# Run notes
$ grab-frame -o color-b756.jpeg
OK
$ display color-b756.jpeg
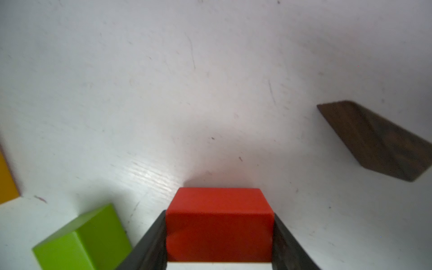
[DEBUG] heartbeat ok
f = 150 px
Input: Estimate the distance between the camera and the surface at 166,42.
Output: 10.5 cm
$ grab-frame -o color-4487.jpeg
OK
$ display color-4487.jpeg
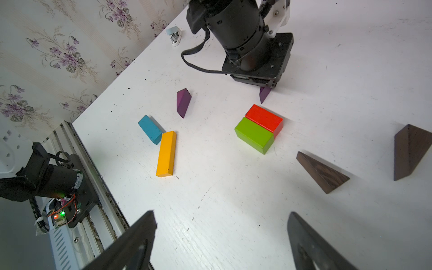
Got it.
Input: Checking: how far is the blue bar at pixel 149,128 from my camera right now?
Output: 36.5 cm
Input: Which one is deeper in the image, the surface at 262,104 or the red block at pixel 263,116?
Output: the surface at 262,104
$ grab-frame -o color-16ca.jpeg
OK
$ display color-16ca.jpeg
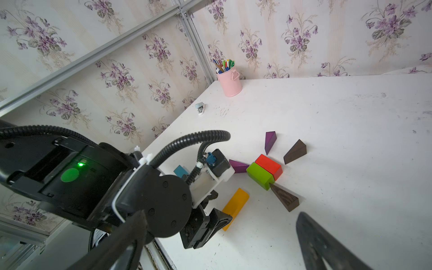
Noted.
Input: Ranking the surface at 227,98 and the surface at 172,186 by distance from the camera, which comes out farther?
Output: the surface at 227,98
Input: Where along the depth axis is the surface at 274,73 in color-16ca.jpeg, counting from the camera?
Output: 71.6 cm
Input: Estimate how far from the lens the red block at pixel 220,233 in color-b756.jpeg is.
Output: 7.8 cm
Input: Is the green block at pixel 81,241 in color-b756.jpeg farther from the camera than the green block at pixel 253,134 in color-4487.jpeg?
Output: no
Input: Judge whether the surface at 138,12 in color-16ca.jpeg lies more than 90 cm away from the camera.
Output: no
